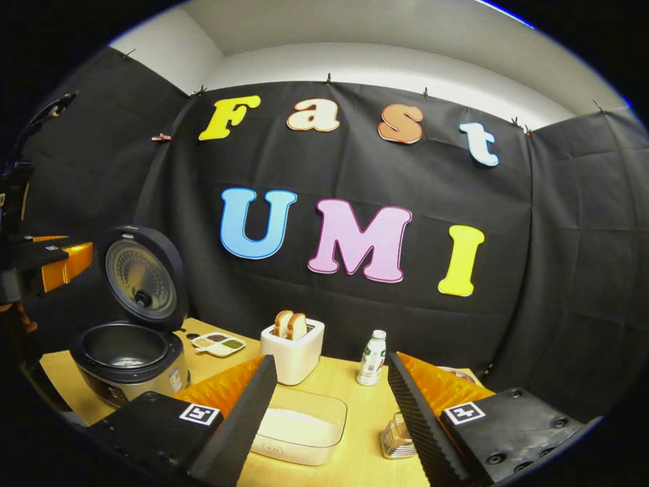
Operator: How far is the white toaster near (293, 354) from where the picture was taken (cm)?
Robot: Roughly 51.1 cm.
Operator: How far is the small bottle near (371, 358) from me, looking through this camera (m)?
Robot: About 0.564 m.
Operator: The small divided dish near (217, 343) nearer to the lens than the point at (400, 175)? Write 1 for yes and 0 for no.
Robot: 1
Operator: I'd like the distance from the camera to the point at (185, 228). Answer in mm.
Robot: The depth is 834 mm.
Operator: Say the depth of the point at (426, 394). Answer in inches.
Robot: 3.1 in or so.
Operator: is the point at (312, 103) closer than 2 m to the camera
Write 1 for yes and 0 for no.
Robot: 1
